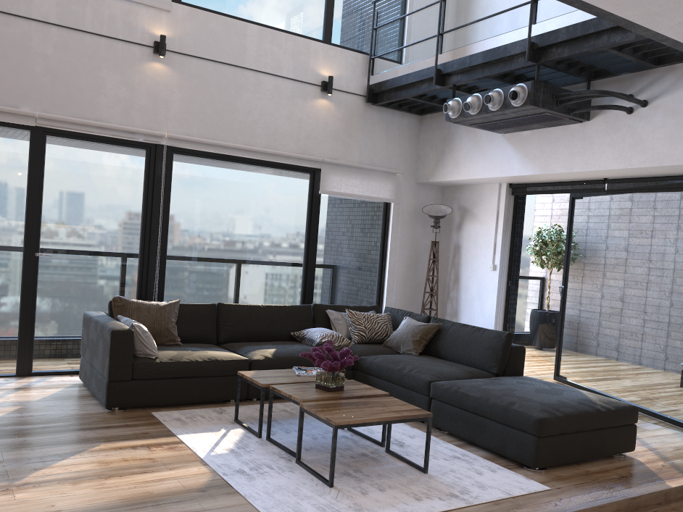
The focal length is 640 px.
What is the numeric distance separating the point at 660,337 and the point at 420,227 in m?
2.76

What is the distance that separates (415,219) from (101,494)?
4.95 m

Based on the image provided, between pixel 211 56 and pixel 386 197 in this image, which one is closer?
pixel 211 56

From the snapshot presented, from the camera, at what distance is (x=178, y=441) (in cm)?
391

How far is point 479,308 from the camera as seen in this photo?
6863 mm

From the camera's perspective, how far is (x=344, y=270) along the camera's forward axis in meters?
6.92

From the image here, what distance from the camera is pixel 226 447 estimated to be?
12.6 feet

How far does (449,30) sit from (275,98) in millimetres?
1751

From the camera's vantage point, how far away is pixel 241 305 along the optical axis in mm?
5729

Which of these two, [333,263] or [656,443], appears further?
[333,263]

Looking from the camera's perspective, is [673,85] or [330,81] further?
[330,81]

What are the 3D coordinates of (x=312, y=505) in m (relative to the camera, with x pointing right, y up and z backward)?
(-0.14, -1.21, -3.08)

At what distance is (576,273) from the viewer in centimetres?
683

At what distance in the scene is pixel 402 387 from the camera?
4.95m

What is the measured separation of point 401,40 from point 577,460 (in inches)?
168

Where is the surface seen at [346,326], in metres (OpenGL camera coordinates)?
(0.04, -0.67, -6.02)

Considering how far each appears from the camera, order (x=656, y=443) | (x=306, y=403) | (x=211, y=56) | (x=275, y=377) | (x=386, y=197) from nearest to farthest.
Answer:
(x=306, y=403)
(x=275, y=377)
(x=656, y=443)
(x=211, y=56)
(x=386, y=197)

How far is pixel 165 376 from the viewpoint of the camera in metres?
4.59

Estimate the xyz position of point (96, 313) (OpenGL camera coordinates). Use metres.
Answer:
(-1.94, -0.46, -5.09)

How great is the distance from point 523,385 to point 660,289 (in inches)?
78.0

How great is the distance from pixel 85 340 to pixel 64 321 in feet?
1.63

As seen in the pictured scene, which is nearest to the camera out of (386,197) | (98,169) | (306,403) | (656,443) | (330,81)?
(306,403)

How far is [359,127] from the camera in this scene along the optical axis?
683 cm
